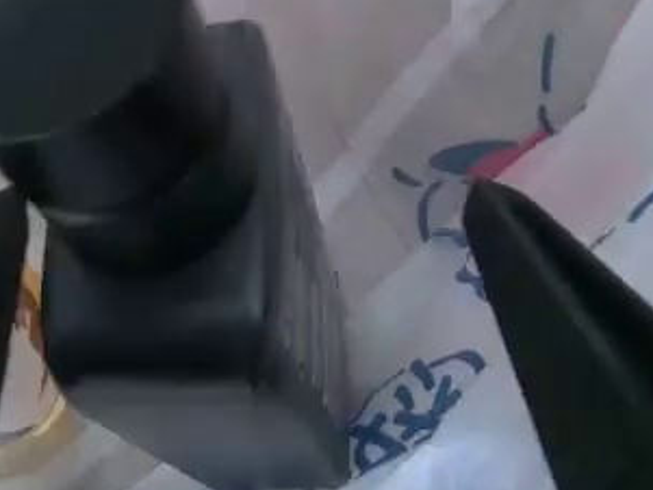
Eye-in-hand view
Depth to the spot at (259, 9), please. Give it in inches. A rough figure will do.
8 in
What's the distance from my viewpoint to the spot at (589, 202) in inches? A rough figure will do.
8 in
Roughly how far is the spot at (617, 224) from the spot at (434, 484) in the actual scene in inches? A rough figure will do.
3 in
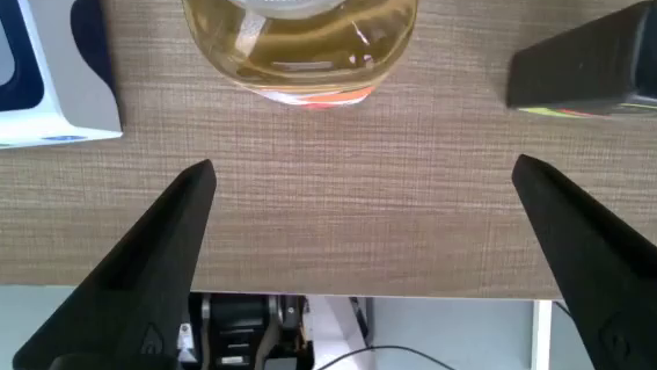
Depth to the spot at (226, 108), please. Give it in inches. A rough figure will do.
9 in
What's the distance from my viewpoint to the spot at (457, 273) in inches? A rough figure will do.
9 in
Roughly how far is the spot at (457, 273) from the spot at (72, 352) in the actual scene in inches? A rough figure will do.
9 in
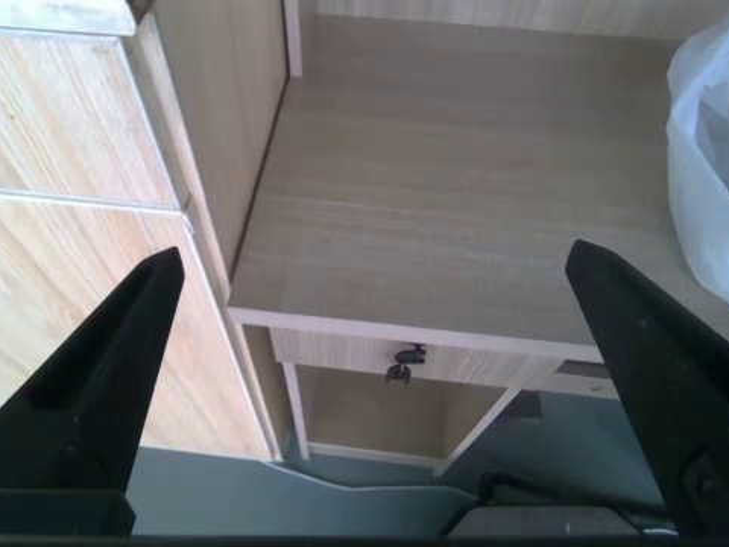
Depth to the spot at (158, 462), please. Give it in inches. A rough figure will do.
39 in
What's the distance from my viewpoint to the spot at (309, 485) in inches? A rough figure will do.
39 in
Roughly how far is the spot at (97, 37) from the spot at (309, 485) in the actual scene in inches? A rough figure will do.
37 in
